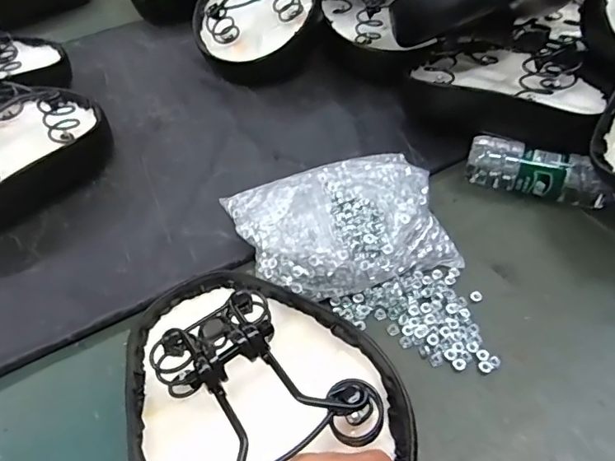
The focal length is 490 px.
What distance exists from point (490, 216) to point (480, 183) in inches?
2.46

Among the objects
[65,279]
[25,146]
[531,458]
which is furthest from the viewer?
[25,146]

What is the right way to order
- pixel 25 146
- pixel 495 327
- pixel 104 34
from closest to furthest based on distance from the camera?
pixel 495 327
pixel 25 146
pixel 104 34

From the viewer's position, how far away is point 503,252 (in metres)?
0.591

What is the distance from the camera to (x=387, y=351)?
1.683 feet

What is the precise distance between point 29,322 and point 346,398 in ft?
1.246

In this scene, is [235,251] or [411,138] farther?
[411,138]

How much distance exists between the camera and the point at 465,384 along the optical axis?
1.587 ft

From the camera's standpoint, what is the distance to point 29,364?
20.13 inches

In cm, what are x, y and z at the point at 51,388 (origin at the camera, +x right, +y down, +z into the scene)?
(-25.9, 16.1, 49.7)

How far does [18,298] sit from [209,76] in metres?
0.474

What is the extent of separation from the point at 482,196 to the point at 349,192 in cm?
19.0

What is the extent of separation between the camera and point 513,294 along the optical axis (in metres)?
0.546

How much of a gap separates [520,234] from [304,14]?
477 mm

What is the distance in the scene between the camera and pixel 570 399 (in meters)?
0.463

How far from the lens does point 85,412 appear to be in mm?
480

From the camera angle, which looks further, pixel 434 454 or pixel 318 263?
pixel 318 263

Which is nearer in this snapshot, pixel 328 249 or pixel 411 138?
pixel 328 249

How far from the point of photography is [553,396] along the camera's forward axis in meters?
0.467

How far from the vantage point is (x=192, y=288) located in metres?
0.506

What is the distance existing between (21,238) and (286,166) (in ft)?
1.153

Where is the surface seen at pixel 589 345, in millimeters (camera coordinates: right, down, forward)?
(283, 116, 494)

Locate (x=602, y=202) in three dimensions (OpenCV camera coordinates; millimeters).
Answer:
(364, -34, 607)
